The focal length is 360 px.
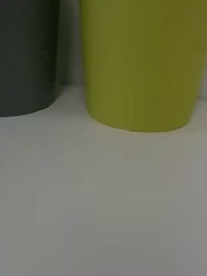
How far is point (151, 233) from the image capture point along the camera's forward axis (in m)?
0.288

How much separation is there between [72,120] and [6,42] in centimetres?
12.5

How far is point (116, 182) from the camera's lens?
36.1 centimetres

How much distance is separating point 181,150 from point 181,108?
0.073m

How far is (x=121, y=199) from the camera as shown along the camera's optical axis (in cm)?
33.2

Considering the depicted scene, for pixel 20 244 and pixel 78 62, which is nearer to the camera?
pixel 20 244

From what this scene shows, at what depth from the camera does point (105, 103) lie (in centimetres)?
48.5

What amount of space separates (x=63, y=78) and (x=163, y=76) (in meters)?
0.268

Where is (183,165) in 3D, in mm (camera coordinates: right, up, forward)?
(92, -31, 400)

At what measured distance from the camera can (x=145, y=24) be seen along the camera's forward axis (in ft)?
1.359

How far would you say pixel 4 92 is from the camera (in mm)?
488

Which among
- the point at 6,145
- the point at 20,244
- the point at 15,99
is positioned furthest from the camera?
the point at 15,99

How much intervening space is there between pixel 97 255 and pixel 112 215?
0.052m

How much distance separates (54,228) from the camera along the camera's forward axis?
290 millimetres

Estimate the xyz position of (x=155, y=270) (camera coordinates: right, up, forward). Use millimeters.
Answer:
(38, -97, 249)

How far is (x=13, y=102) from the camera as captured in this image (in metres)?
0.499

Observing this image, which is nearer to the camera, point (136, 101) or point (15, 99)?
point (136, 101)
